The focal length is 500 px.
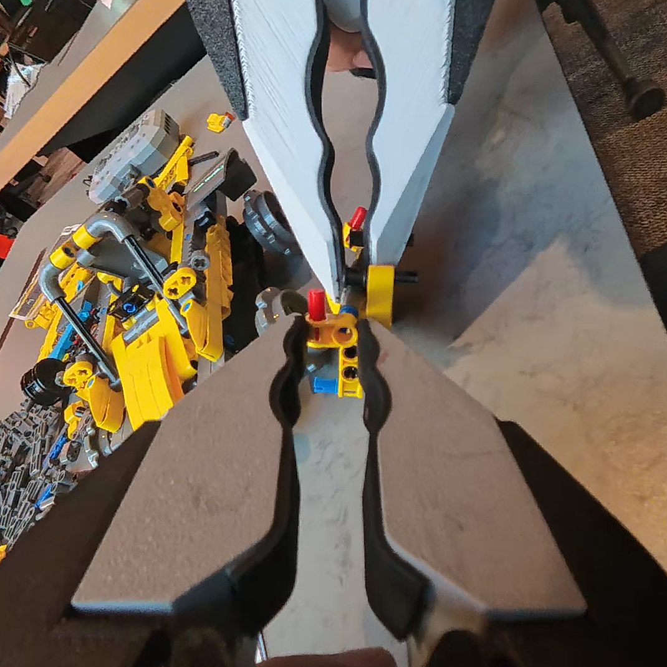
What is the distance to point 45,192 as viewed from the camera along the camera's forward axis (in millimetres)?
4279

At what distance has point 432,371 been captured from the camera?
0.108m

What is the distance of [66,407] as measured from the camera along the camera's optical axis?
0.367m

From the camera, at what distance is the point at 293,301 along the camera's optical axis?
8.31 inches

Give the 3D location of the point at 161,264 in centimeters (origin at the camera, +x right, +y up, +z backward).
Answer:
(-8.4, 3.3, -25.0)

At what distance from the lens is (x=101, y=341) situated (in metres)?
0.241

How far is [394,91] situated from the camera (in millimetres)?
152

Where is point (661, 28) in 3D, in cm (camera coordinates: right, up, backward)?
(70.3, 64.7, -112.9)

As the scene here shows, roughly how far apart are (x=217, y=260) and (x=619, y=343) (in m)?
0.172

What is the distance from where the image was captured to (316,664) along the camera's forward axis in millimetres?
145

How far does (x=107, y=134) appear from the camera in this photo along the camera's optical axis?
31.19 inches

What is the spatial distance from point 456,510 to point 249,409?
43 mm

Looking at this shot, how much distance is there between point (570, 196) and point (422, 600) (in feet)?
0.541

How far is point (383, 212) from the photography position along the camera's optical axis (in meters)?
0.159

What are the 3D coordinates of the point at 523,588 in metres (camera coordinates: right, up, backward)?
(0.025, -0.034, -0.064)
